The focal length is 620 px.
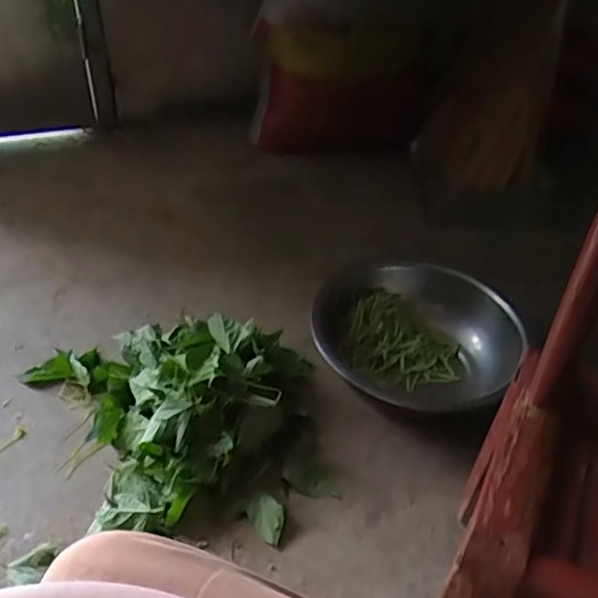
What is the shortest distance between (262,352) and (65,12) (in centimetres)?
114.1

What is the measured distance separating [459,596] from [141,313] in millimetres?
763

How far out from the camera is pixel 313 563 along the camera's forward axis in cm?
76.7

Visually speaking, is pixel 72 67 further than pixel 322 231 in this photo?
Yes

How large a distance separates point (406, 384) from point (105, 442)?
1.555 ft

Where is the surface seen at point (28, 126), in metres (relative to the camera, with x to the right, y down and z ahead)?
(-0.719, -0.458, 1.649)

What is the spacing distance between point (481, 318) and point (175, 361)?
0.511 meters

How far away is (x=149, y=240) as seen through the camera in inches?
55.06

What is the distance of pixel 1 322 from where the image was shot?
1.079 metres

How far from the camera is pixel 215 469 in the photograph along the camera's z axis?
0.809 metres

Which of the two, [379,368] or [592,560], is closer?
[592,560]

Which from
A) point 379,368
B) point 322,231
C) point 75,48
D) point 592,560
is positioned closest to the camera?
point 592,560

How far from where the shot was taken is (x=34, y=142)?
1.614m

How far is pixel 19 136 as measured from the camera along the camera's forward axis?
63.89 inches

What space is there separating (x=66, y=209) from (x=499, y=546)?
1298mm

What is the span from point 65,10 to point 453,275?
3.889 ft

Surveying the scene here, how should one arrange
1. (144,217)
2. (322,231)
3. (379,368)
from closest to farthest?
(379,368) < (322,231) < (144,217)

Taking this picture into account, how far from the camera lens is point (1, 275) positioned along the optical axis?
1.263m

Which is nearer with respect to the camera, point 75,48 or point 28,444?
point 28,444

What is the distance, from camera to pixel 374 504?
84.1cm

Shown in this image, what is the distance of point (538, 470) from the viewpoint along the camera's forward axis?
20.24 inches

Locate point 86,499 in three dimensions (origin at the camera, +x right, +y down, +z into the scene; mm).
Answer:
(-277, 261, 808)

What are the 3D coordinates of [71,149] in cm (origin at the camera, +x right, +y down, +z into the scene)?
(-59.6, -39.3, 162.7)
